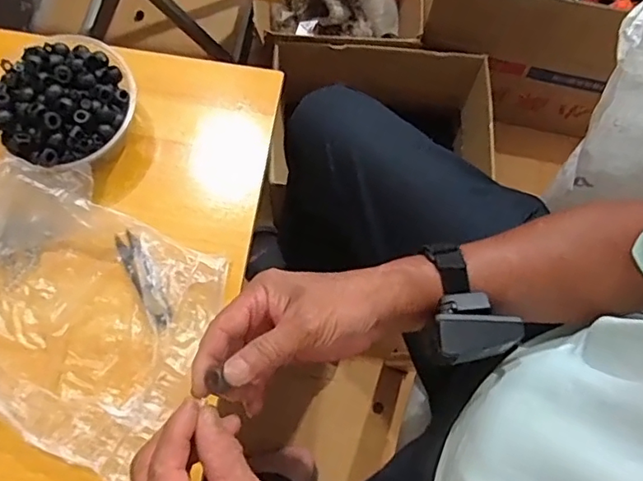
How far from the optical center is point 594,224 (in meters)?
0.409

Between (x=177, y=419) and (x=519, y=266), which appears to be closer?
(x=177, y=419)

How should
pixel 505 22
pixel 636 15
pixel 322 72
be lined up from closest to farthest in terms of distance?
pixel 636 15 → pixel 505 22 → pixel 322 72

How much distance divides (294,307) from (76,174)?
272mm

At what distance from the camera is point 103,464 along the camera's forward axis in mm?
487

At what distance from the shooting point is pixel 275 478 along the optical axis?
2.733ft

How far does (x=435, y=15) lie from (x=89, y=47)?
55.8 centimetres

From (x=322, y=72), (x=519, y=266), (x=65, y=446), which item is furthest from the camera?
(x=322, y=72)

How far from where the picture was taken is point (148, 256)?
536 mm

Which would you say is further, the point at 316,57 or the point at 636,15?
the point at 316,57

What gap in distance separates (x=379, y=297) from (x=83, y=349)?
30.5 centimetres

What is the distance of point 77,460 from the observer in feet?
1.594

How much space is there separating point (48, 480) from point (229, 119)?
1.257 feet

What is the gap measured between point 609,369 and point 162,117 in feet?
1.570

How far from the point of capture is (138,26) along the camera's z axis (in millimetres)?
1188

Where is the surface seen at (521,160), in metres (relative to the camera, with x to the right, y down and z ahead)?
(0.413, -0.167, 1.131)

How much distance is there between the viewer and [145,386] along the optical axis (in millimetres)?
510

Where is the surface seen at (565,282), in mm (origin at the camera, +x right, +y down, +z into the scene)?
(176, 30, 400)

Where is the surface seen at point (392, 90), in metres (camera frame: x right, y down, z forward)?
(0.130, -0.277, 1.002)

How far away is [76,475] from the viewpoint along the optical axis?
49.3cm

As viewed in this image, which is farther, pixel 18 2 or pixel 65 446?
pixel 18 2

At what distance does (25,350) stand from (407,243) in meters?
0.396

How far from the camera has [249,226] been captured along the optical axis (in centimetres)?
55.9
